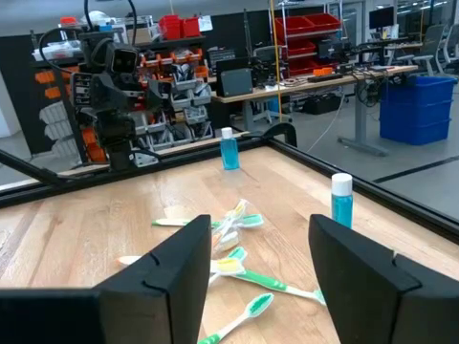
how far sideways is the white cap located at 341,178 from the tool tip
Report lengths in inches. Something like 4.7 inches right.
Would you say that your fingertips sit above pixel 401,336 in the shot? Yes.
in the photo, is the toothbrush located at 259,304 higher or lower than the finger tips In the photo, the toothbrush located at 259,304 appears lower than the finger tips.
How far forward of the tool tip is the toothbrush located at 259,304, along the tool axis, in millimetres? 136 millimetres from the fingertips.
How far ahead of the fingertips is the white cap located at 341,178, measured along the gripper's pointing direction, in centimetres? 23.8 centimetres from the fingertips.
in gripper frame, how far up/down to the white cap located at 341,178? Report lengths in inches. Move the gripper 2.9 inches down.
